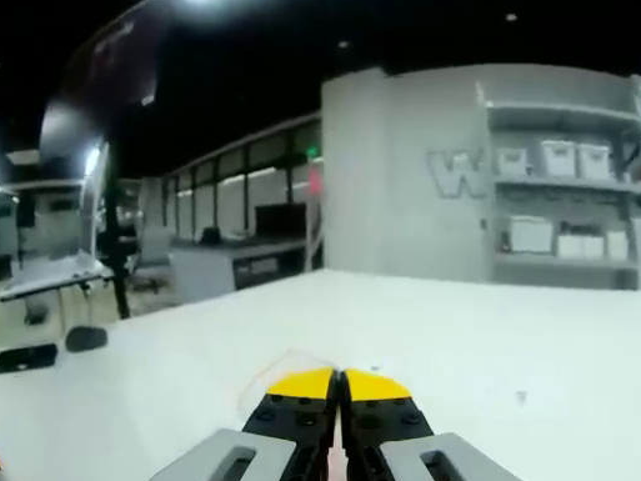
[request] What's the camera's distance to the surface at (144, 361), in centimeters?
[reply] The depth is 32.1 centimeters.
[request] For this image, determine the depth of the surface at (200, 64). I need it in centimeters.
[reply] Somewhere near 237.1 centimeters.
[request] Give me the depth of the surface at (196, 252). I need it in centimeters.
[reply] The camera is 221.6 centimeters from the surface at (196, 252).
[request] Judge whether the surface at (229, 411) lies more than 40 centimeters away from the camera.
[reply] No
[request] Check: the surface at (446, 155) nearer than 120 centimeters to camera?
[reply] No
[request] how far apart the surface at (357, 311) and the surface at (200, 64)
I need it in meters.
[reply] Around 3.236 meters.
